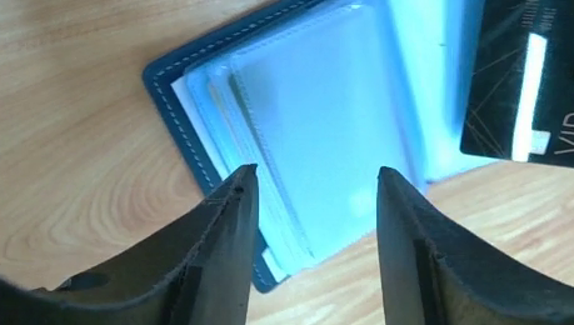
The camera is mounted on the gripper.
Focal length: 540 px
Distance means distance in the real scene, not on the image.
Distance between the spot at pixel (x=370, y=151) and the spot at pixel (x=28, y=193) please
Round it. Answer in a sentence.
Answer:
As the crow flies, the spot at pixel (x=370, y=151) to the spot at pixel (x=28, y=193) is 5 inches.
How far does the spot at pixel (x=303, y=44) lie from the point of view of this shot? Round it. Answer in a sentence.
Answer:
Looking through the camera, the spot at pixel (x=303, y=44) is about 7 inches away.
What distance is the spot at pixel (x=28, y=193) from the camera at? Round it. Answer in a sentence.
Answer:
From where the picture was taken, the spot at pixel (x=28, y=193) is about 7 inches away.
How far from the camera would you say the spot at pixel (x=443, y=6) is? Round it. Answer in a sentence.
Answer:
The estimated depth of the spot at pixel (x=443, y=6) from the camera is 7 inches.
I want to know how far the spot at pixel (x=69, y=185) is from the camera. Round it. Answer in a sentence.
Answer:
From where the picture was taken, the spot at pixel (x=69, y=185) is about 7 inches away.
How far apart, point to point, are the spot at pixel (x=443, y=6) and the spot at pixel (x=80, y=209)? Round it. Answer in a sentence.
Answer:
The spot at pixel (x=80, y=209) lies at a distance from the spot at pixel (x=443, y=6) of about 6 inches.
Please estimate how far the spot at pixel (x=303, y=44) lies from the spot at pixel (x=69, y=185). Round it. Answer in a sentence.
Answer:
The estimated distance from the spot at pixel (x=69, y=185) to the spot at pixel (x=303, y=44) is 3 inches.
